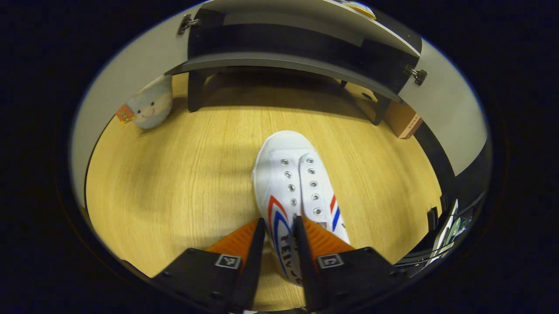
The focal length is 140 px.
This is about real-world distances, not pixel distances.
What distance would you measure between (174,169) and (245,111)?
0.581 ft

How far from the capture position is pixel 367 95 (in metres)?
0.449

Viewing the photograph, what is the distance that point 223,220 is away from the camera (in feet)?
0.485

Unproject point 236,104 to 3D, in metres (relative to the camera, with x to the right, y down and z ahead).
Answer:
(-0.089, -0.131, 0.265)

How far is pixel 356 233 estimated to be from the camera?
0.520 ft

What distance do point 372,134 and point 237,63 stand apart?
33.9cm

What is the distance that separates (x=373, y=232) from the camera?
0.160 m

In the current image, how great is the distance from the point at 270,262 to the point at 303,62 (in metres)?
0.311

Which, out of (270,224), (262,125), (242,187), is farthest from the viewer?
(262,125)

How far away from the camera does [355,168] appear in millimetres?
224

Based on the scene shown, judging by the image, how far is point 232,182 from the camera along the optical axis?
0.178 metres

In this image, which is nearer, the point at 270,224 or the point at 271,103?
the point at 270,224

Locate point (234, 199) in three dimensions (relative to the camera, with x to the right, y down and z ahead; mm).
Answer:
(-56, 59, 166)

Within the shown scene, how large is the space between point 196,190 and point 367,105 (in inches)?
21.24

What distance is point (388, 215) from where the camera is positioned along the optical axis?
0.588 feet

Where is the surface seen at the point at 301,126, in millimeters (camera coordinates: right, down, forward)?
(43, -68, 254)

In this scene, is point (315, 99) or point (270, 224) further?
point (315, 99)

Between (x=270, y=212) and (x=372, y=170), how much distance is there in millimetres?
219

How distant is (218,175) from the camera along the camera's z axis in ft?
0.591

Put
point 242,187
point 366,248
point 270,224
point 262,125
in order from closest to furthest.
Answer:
1. point 366,248
2. point 270,224
3. point 242,187
4. point 262,125

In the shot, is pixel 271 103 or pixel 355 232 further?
pixel 271 103

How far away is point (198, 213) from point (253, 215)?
74mm

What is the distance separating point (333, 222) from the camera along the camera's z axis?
127 millimetres
